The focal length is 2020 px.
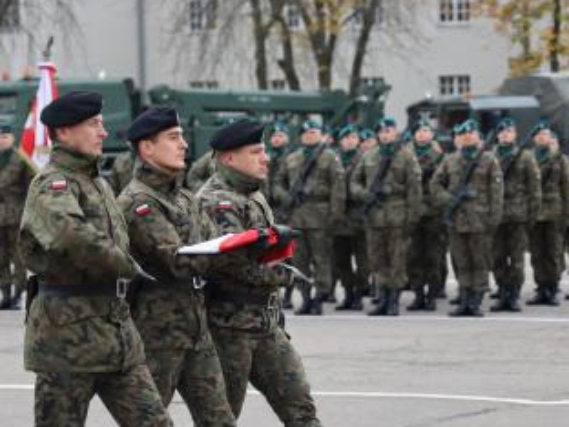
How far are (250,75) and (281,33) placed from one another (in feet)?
17.9

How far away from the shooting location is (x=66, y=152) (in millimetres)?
7993

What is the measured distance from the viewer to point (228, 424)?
27.9 feet

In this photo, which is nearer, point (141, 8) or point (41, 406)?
point (41, 406)

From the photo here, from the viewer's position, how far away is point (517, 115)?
44947 millimetres

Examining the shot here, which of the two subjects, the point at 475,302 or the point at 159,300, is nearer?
the point at 159,300

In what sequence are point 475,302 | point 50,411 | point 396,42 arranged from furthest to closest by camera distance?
point 396,42, point 475,302, point 50,411

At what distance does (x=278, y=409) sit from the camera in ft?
29.4

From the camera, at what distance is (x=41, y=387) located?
7937mm

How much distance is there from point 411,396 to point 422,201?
24.9 ft

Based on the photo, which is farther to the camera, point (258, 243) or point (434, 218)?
point (434, 218)

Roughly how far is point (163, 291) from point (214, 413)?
56 cm

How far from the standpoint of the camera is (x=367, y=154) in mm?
21551

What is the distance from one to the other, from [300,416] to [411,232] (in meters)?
13.1

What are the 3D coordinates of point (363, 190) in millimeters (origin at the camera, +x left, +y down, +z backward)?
(-826, -237, -21072)

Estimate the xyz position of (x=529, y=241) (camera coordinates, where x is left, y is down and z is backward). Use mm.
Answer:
(-2690, 310, -22169)

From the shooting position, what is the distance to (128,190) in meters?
8.57

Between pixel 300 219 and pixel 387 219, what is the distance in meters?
1.24

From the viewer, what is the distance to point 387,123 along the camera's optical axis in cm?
2114

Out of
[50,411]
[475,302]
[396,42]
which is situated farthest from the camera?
[396,42]

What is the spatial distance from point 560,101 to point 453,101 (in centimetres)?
238

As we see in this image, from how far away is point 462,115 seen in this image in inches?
1749

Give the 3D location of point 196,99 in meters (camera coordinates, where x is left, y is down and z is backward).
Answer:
(1.92, -2.48, -44.10)
